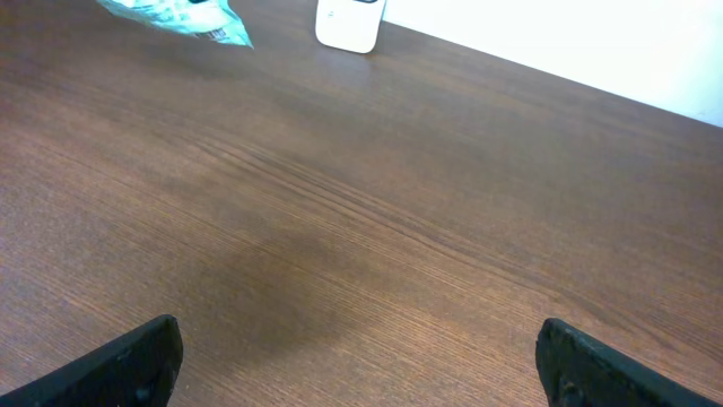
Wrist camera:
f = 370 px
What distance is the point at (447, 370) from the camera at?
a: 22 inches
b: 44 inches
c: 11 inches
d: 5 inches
c
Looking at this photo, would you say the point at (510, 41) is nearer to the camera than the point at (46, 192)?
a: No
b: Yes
a
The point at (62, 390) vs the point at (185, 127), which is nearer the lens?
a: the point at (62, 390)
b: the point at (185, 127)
a
